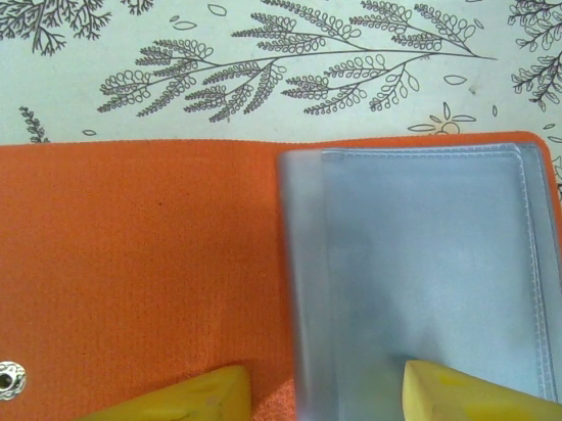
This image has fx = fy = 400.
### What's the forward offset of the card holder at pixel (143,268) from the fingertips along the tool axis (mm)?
Approx. 13 mm.

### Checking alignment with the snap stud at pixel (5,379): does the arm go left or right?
Left.

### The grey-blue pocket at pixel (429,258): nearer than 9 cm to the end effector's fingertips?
yes

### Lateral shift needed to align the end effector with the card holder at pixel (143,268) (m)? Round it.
0.04 m left, roughly.

